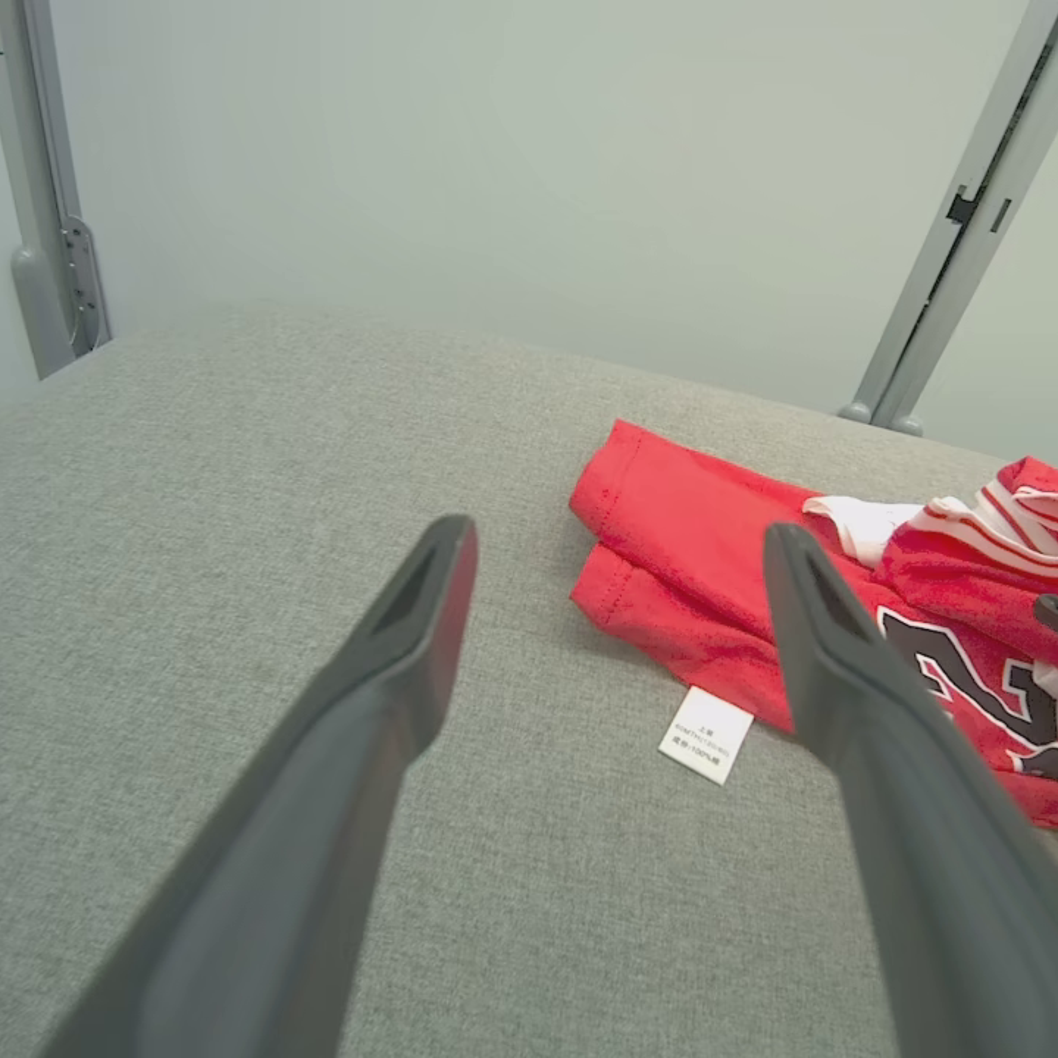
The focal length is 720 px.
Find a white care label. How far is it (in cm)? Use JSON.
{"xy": [706, 732], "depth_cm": 26.0}
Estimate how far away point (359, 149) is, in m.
0.775
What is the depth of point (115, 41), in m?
0.736
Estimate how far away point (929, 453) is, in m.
0.504
